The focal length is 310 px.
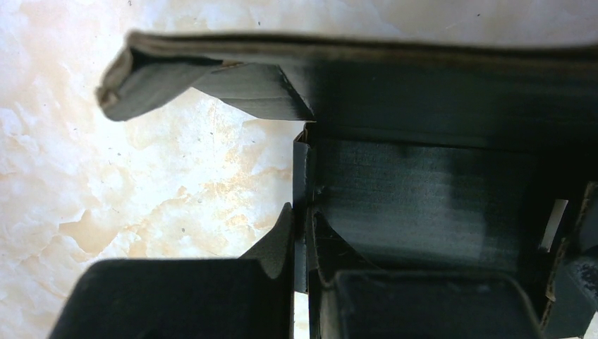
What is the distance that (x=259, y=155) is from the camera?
16.2 centimetres

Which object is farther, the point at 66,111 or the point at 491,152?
the point at 66,111

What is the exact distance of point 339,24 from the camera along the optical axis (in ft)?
0.446

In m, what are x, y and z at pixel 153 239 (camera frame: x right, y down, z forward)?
(-0.095, 0.044, 0.191)

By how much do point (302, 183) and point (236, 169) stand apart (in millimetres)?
50

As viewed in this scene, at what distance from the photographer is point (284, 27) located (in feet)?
0.458

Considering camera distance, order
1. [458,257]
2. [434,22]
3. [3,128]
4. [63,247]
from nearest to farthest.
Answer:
[434,22] < [458,257] < [3,128] < [63,247]

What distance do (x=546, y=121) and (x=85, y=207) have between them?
237mm

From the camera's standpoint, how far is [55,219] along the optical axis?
0.649ft

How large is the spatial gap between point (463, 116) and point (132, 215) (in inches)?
7.35

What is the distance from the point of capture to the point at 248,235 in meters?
0.179

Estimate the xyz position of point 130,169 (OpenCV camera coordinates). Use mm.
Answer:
(-101, 0, 177)

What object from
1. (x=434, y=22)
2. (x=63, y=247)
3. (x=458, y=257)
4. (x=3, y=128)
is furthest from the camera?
(x=63, y=247)

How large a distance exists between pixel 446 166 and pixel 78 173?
0.684ft

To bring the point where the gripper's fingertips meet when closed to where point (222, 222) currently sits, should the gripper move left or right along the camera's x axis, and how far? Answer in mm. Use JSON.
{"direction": "left", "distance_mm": 48}

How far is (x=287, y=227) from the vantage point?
11.0 centimetres

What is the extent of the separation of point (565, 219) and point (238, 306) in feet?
0.545

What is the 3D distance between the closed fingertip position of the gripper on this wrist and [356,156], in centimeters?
3.6

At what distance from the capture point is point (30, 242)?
0.682 feet

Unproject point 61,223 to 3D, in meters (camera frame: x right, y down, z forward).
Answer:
(-0.159, 0.035, 0.198)

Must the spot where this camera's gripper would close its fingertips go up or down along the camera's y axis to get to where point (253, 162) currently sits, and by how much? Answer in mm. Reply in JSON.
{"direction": "up", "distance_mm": 23}

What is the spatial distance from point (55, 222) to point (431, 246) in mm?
234

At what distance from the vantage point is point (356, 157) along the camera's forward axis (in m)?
0.150

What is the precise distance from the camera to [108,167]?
0.178 meters

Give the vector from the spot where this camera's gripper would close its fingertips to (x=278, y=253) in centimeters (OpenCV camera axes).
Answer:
(-0.7, 0.4, -6.3)

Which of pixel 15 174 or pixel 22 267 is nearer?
pixel 15 174

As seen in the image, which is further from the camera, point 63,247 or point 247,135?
point 63,247
